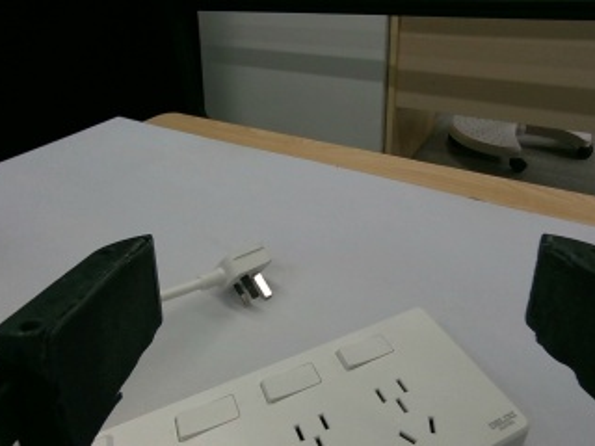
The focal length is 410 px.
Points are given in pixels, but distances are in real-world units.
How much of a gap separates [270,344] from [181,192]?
23.6 cm

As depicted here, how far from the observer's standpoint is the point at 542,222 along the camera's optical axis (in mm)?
347

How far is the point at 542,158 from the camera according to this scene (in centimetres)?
173.1

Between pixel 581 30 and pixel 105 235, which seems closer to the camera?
pixel 105 235

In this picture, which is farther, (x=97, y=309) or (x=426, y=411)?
(x=426, y=411)

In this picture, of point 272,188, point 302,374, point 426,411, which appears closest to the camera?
point 426,411

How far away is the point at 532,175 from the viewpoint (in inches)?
63.71

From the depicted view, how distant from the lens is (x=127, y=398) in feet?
0.767

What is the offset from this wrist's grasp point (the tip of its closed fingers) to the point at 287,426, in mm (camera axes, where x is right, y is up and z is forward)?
(-16, -89, 77)

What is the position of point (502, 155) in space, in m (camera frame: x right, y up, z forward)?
(0.871, 0.288, 1.685)

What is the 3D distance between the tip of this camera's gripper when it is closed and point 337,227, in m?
0.252

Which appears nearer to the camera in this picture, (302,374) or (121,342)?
(121,342)

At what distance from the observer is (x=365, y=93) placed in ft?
4.908

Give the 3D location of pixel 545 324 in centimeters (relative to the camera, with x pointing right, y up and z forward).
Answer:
(5.4, -2.2, 8.5)

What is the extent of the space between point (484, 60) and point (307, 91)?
0.650 m

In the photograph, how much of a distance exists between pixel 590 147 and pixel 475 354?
1914 millimetres

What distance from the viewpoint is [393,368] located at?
21.0 cm

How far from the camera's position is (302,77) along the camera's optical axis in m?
1.579

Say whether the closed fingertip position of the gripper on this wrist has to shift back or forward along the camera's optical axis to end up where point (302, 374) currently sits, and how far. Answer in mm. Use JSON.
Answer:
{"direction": "forward", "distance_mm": 99}

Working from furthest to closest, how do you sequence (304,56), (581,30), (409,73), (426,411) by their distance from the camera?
(304,56)
(409,73)
(581,30)
(426,411)

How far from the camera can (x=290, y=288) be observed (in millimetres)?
302

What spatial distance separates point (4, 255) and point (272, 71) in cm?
142.7

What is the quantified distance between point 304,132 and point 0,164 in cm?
128.0

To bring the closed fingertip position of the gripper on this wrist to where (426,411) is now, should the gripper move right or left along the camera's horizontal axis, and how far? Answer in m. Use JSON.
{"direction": "right", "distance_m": 0.049}

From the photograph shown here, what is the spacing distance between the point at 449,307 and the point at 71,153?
516 mm

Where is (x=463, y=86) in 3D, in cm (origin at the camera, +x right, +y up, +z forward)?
(55.4, 45.6, 132.6)

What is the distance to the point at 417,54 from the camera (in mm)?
1347
